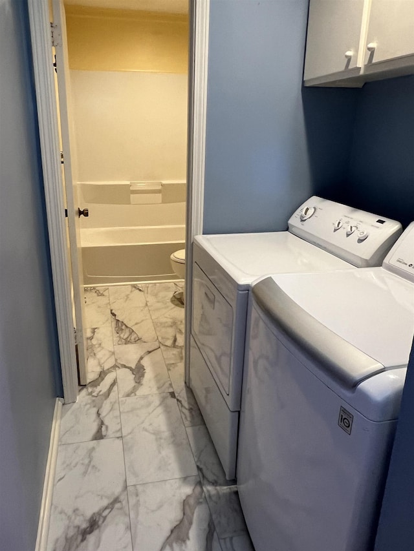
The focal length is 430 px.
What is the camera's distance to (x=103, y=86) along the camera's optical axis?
397cm

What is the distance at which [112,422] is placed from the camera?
208 cm

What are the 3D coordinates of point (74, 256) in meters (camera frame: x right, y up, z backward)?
(-0.66, 0.09, -2.12)

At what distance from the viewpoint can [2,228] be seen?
3.74 feet

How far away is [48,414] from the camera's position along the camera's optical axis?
1.86 metres

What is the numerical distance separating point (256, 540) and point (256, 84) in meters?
1.83

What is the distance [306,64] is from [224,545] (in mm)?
1995

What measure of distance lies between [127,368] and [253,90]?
167 cm

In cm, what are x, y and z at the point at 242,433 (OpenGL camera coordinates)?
(13, -58, -155)

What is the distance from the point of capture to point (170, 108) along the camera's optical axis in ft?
13.7

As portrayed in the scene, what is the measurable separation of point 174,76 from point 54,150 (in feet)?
8.71

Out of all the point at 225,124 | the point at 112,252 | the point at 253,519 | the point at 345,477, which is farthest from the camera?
the point at 112,252

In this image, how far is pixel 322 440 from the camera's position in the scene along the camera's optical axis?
94 centimetres

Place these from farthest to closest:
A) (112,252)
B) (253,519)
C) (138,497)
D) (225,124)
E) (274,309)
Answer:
(112,252) → (225,124) → (138,497) → (253,519) → (274,309)

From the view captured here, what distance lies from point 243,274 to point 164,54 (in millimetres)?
3279

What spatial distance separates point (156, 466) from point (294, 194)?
1.43 metres

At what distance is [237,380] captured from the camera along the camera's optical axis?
5.16 feet

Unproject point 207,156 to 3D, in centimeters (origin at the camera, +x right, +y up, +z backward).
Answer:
(0, 56, -199)

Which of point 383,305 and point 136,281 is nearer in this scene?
point 383,305

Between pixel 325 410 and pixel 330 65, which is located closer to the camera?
pixel 325 410

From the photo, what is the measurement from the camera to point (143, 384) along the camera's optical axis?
94.1 inches

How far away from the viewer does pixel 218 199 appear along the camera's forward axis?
2068 mm

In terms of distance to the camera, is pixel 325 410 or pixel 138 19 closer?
pixel 325 410
